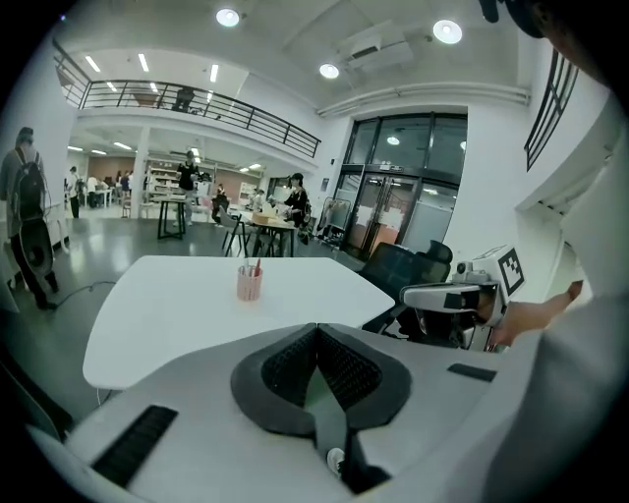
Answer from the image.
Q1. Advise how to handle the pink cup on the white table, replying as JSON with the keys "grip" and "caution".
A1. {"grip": "Hold it gently around its sides", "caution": "Keep it upright so that its contents don't fall out"}

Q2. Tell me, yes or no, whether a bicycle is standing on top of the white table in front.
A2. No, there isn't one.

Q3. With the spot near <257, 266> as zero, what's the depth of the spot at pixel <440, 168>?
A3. approx. 2.07 metres

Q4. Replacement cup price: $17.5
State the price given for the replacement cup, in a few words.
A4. $17.5

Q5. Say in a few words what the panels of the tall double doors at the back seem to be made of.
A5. Glass in dark frames

